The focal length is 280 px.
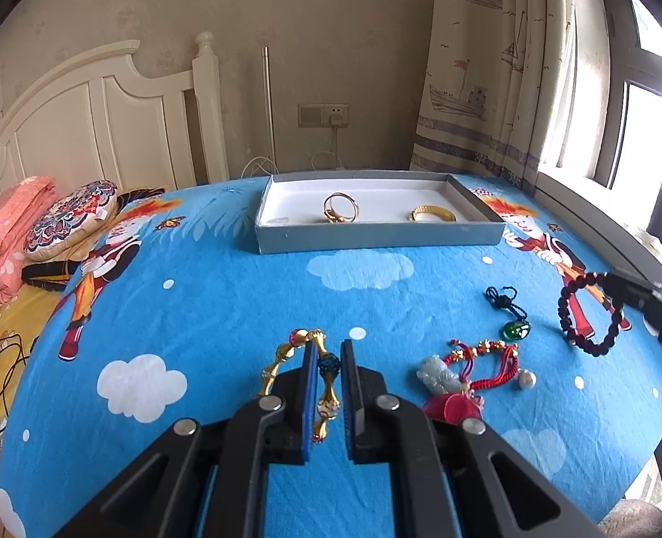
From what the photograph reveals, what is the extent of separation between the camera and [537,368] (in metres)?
0.165

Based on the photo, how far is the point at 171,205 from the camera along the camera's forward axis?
1.259ft

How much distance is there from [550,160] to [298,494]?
2.695 feet

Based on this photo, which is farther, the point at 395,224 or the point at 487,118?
the point at 487,118

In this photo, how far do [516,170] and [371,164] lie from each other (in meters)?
0.587

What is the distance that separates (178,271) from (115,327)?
0.092m

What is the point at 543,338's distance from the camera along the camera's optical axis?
0.189 meters

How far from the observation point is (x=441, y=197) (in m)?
0.404

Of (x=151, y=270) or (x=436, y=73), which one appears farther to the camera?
(x=436, y=73)

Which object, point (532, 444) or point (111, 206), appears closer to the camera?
point (532, 444)

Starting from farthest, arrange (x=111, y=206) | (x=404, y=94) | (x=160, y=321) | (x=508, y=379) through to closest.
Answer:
(x=404, y=94), (x=111, y=206), (x=160, y=321), (x=508, y=379)

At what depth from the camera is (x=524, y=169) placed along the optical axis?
0.470 m

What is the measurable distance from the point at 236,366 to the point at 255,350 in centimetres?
1.9

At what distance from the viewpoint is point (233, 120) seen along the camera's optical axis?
2.684 feet

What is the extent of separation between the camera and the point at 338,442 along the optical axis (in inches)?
5.42

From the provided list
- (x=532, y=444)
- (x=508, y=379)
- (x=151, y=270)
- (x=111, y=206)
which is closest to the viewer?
(x=532, y=444)

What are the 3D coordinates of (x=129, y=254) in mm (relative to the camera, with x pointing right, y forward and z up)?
(-260, 290, 22)

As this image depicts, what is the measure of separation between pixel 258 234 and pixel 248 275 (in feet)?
0.142

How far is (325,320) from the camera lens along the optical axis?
0.701 feet

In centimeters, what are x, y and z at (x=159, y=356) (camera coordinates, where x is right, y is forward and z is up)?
(-13.4, 17.9, -6.7)

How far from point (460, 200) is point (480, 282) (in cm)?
18.5

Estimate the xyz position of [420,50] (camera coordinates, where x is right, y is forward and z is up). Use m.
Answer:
(0.323, 0.735, 0.793)

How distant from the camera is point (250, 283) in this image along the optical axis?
0.248 m
